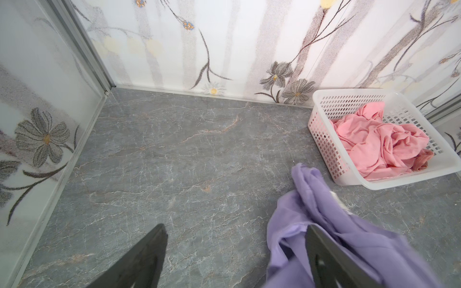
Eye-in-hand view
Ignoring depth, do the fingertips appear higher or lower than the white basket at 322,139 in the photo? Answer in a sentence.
In the photo, the fingertips appear lower than the white basket at 322,139.
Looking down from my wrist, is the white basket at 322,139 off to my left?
no
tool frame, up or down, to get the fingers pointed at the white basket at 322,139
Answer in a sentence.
It's down in the gripper's frame.
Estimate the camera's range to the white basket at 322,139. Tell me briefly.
451 mm or so.
